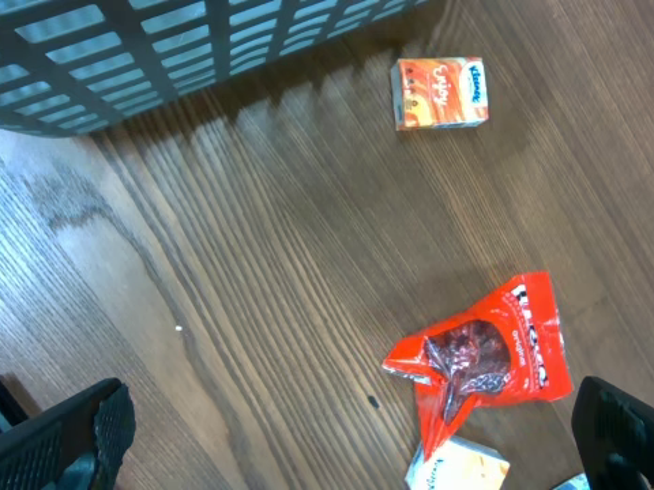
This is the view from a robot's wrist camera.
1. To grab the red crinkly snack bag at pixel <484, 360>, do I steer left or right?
Right
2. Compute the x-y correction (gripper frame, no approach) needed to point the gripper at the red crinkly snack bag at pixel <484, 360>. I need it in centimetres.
Right by 10.3 centimetres and down by 15.8 centimetres
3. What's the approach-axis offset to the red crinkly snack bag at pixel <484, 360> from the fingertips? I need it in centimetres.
19.9 centimetres
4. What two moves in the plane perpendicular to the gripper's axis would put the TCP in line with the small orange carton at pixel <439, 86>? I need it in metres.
Right by 0.069 metres and up by 0.032 metres
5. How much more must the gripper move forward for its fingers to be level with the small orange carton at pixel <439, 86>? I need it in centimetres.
30.0 centimetres
